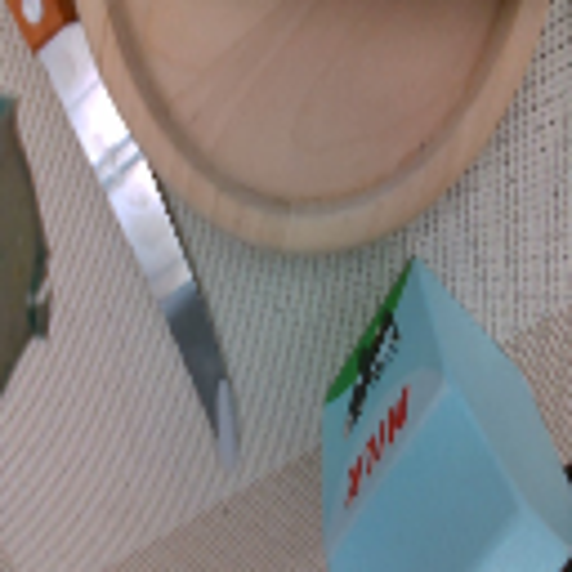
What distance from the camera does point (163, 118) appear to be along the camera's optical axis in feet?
0.512

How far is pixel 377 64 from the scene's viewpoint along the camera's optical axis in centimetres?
15.3

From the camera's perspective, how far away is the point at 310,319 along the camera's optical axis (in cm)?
18.3

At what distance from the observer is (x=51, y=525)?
0.203m

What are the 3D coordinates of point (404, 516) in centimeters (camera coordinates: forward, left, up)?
(13.0, -2.8, -4.0)

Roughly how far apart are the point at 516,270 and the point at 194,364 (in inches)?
4.21

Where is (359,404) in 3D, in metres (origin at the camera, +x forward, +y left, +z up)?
(0.158, -0.022, -0.025)

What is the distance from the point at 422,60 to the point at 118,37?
0.271 feet

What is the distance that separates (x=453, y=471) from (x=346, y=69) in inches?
3.39

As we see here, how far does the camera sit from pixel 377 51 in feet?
0.500

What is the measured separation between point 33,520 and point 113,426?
4.4cm

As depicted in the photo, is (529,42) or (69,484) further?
(69,484)

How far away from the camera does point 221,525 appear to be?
0.200m

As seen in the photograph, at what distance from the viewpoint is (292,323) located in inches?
7.24

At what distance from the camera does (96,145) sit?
0.165 meters

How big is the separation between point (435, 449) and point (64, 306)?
12.5cm

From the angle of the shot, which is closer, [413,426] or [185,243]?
[413,426]

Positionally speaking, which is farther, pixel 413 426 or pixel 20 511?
pixel 20 511

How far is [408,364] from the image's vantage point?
0.143 metres

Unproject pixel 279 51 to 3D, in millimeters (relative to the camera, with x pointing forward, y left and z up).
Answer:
(155, 2, 51)

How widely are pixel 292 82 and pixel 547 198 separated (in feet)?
0.268
